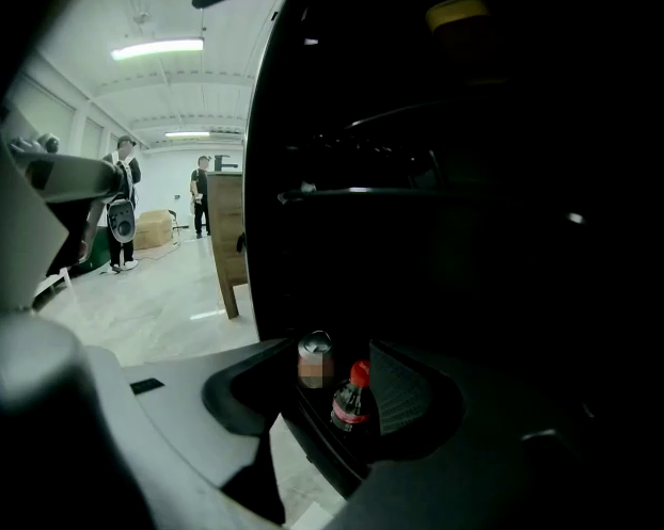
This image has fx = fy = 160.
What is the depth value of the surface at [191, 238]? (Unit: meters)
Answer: Roughly 2.807m.
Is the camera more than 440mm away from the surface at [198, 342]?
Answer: Yep.
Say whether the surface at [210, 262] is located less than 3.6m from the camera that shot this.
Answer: Yep.
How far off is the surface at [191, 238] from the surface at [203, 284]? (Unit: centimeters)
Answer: 267.5cm
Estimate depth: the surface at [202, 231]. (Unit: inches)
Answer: Roughly 121.4in from the viewpoint.
